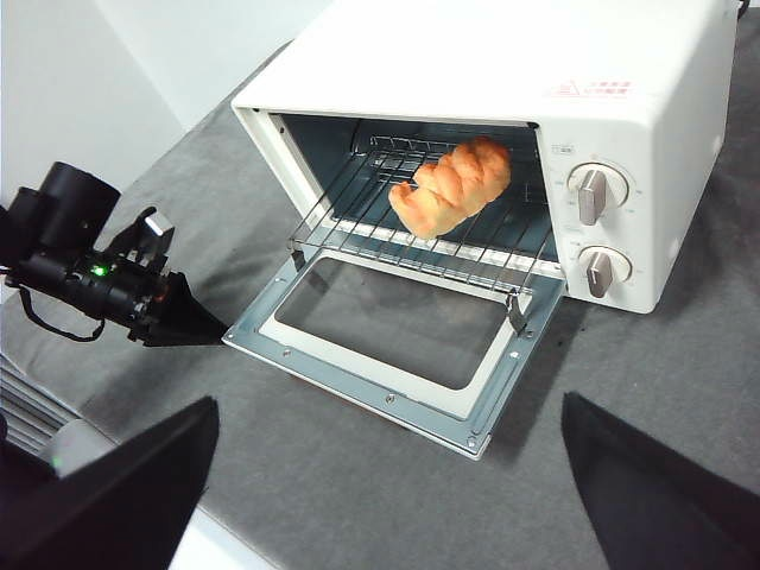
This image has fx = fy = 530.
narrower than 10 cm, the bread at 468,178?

yes

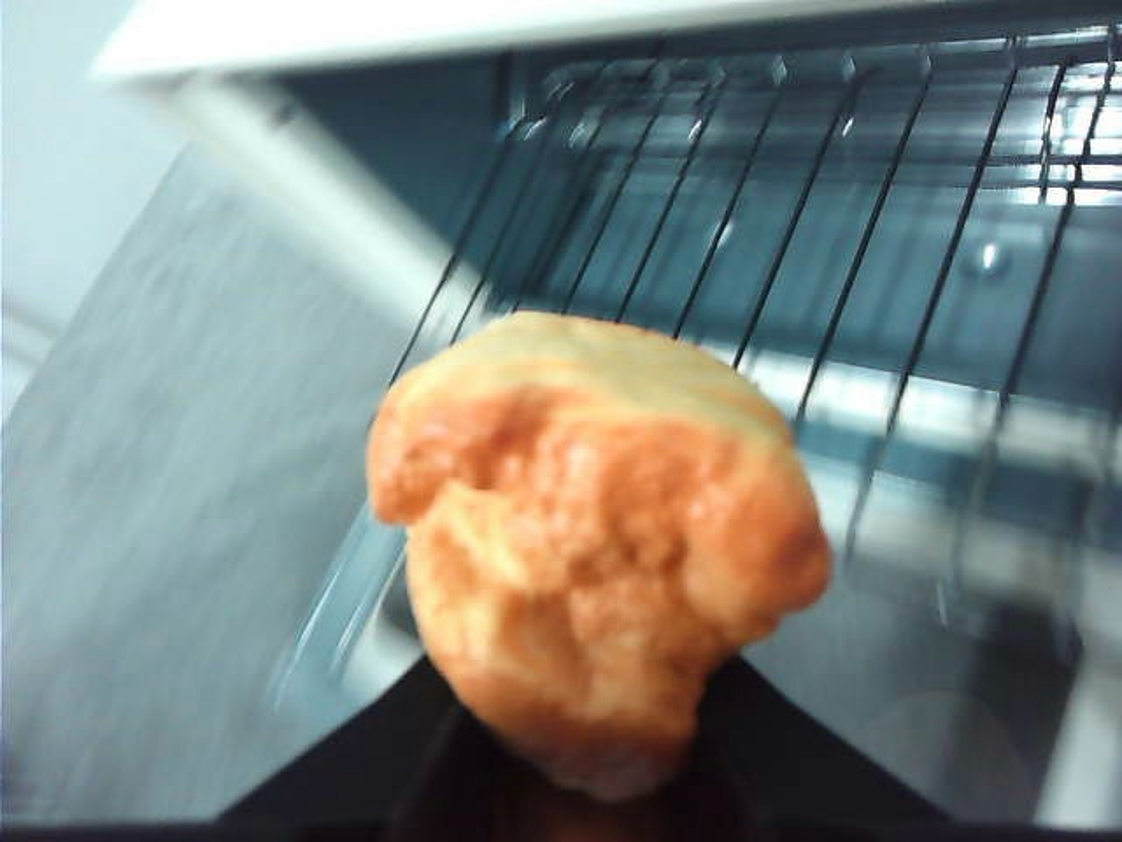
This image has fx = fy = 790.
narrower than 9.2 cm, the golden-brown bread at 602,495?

yes

